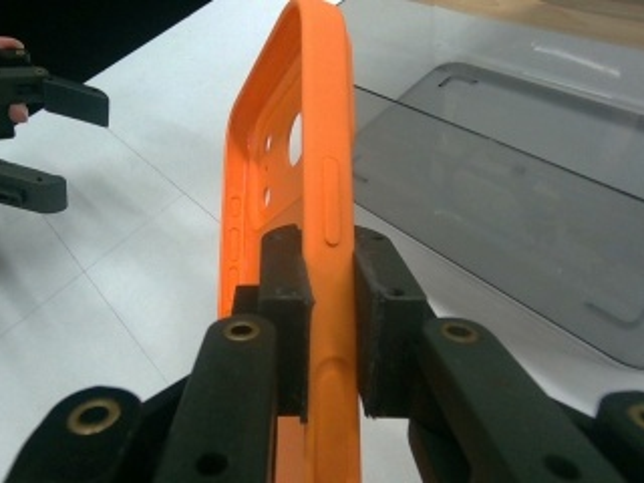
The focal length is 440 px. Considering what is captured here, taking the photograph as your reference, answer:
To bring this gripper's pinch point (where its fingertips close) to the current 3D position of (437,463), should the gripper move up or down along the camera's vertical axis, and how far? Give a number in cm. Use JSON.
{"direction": "down", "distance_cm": 2.7}

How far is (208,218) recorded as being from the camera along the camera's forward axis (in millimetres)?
311

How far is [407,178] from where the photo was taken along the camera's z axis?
232mm

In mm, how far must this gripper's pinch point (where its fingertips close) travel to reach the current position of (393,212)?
178

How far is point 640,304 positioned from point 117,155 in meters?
0.38

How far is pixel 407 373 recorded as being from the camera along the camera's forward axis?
7.8 centimetres

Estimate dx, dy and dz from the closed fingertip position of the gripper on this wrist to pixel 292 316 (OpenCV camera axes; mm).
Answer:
(-3, 6, -38)

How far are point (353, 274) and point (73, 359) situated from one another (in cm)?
24.2

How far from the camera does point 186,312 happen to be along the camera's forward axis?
26.6 cm

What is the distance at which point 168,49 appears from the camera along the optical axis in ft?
1.55

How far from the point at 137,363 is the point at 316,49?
0.21 meters

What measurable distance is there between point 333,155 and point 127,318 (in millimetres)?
224

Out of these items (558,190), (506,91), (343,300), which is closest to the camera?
(343,300)

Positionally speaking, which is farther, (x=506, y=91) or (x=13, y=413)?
(x=506, y=91)

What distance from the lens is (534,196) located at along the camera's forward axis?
0.18 meters

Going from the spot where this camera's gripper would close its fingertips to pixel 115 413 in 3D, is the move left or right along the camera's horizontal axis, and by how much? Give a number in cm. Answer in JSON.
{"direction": "left", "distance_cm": 2.5}

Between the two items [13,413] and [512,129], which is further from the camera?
[512,129]

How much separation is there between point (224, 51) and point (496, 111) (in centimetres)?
27.9

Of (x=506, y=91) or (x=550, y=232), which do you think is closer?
(x=550, y=232)

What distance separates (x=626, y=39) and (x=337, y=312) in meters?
0.38

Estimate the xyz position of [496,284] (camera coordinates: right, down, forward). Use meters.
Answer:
(0.092, 0.023, 0.242)

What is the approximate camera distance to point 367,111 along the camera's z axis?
0.21 m

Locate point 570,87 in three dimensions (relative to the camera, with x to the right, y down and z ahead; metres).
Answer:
(0.175, -0.109, 0.326)

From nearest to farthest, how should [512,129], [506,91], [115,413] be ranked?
[115,413] → [512,129] → [506,91]

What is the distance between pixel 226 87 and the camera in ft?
1.33

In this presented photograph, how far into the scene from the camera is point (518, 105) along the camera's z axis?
1.063 ft

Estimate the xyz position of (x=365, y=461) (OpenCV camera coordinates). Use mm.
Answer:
(19, 102, 204)
